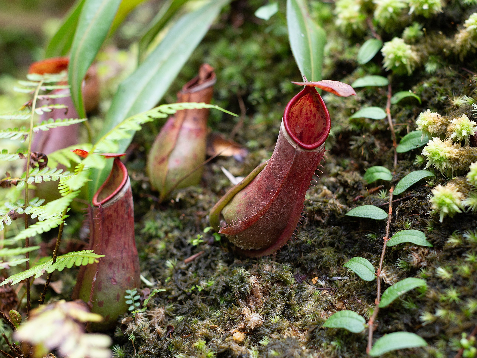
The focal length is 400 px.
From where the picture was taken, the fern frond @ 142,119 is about 16.8 centimetres away.
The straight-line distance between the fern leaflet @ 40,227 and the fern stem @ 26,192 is 3.5 centimetres.
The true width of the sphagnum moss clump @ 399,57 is 1.8 centimetres.
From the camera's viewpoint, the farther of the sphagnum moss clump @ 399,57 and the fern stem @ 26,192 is the sphagnum moss clump.
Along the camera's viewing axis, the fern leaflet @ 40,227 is 14.6 centimetres out.
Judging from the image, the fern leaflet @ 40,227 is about 2.2 centimetres long.
